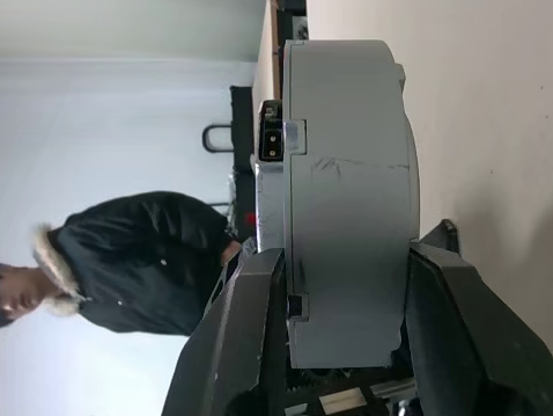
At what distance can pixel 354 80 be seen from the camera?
10.3 cm

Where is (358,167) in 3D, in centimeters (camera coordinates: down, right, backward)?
(-0.8, 1.7, -9.2)

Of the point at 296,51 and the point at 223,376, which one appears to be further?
the point at 296,51

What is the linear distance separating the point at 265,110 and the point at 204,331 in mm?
63

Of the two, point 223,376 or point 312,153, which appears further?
point 312,153

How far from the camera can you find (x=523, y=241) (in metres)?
0.19

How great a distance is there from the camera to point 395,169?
92 millimetres

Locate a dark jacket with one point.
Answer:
[146,262]

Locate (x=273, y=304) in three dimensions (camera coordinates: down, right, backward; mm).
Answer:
(16, 0, -76)

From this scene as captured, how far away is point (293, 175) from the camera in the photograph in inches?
3.65

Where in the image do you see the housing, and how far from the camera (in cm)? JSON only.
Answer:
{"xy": [346, 201], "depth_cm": 9.1}

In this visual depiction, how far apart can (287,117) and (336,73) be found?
0.70 inches

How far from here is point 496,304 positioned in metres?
0.07

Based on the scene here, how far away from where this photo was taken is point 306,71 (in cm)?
10.6

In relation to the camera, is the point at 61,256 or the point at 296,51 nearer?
the point at 296,51

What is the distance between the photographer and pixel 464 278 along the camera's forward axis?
7.6 centimetres

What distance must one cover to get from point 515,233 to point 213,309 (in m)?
0.17

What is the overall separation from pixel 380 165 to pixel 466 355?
41mm

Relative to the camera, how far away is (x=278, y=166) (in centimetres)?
10.2
